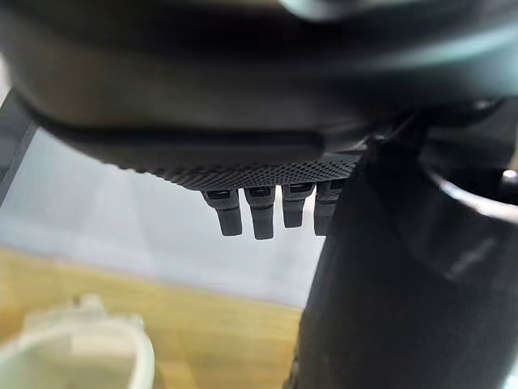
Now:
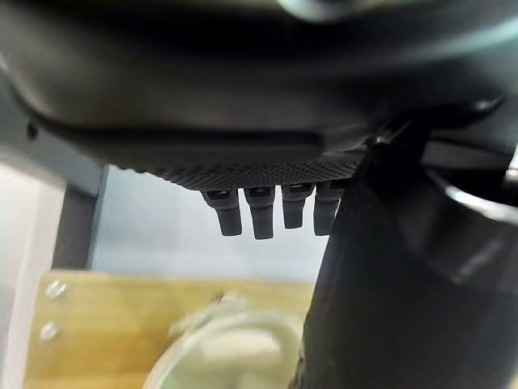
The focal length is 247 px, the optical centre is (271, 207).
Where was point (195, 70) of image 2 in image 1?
on the gripper
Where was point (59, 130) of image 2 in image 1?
on the gripper
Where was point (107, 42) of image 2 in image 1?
on the gripper
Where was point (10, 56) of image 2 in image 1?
on the gripper
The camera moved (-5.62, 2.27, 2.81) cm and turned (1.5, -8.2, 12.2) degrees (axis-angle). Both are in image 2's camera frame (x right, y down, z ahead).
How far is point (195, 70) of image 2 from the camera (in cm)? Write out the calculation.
In image 1: it moves with the camera, so can't triangulate
Depth by eye ≈ 4.8 cm
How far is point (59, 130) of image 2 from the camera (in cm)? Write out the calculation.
In image 1: it moves with the camera, so can't triangulate
Depth by eye ≈ 5.8 cm
